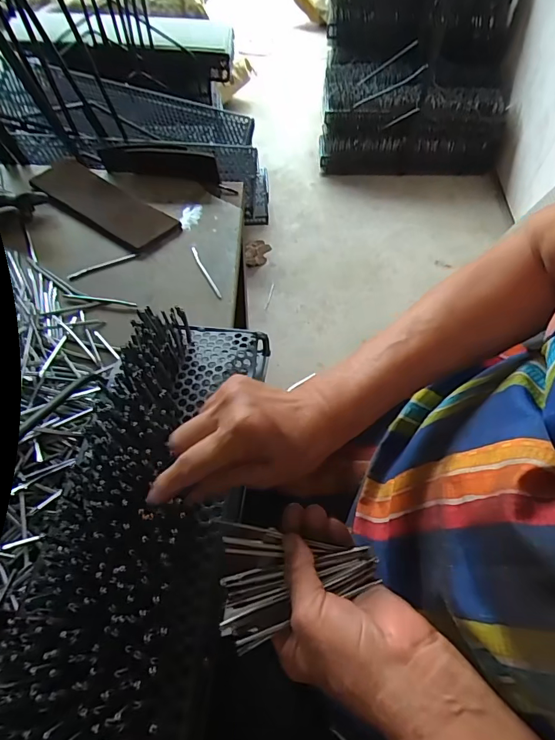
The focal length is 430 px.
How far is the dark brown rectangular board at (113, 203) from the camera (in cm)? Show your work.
Opposite edges: (41, 172), (160, 241)
True size: about 21.8 cm
Apparent size = sqrt((160 - 41)^2 + (241 - 172)^2) = 138 px
Distance = focal length * true size / apparent size = 430 * 21.8 / 138 = 67.9 cm
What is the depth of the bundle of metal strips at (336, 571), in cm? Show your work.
Opposite edges: (220, 581), (380, 581)
True size: about 11.1 cm
Apparent size = 380 - 220 = 160 px
Distance = focal length * true size / apparent size = 430 * 11.1 / 160 = 29.8 cm
